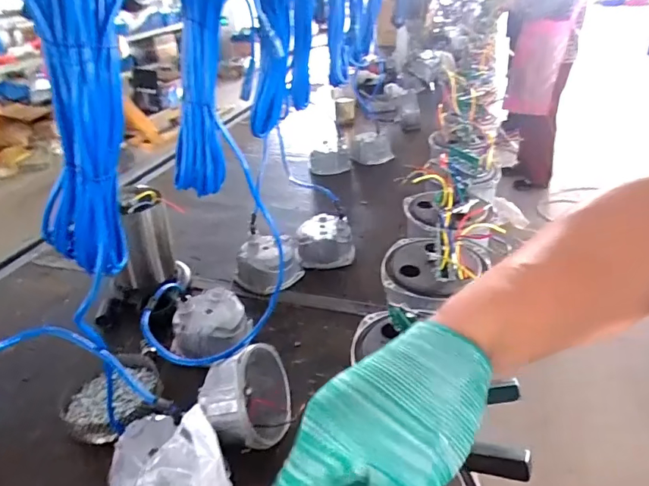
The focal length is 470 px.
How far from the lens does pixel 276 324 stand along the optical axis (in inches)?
34.59

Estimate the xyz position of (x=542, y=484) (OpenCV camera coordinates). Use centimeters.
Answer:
(62.2, 68.9, 134.1)

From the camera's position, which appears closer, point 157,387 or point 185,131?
point 185,131

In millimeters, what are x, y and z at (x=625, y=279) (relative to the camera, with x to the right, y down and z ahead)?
(204, 25, 319)

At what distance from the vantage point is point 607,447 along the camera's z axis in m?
1.34

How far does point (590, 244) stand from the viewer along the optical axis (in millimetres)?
326

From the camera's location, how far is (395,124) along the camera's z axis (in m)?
1.81

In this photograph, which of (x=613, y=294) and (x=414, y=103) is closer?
(x=613, y=294)

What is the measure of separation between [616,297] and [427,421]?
0.18 metres

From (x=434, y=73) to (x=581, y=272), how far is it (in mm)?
2294

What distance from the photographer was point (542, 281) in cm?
29.4

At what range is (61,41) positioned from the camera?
1.328 ft

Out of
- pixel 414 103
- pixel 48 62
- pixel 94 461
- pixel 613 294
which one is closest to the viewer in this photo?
pixel 613 294

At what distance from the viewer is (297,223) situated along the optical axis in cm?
128.4

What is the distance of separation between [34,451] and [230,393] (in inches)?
14.27

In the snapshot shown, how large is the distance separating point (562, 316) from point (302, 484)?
0.18m

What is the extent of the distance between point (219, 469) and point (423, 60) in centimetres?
226.9

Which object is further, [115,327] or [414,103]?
[414,103]

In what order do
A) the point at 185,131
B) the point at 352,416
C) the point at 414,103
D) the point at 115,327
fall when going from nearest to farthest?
the point at 352,416 < the point at 185,131 < the point at 115,327 < the point at 414,103

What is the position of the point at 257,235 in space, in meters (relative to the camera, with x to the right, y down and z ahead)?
(-0.144, -0.015, 1.011)

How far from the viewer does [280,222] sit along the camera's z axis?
1.27 m

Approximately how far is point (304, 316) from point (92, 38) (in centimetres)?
60.4

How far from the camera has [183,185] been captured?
709 millimetres
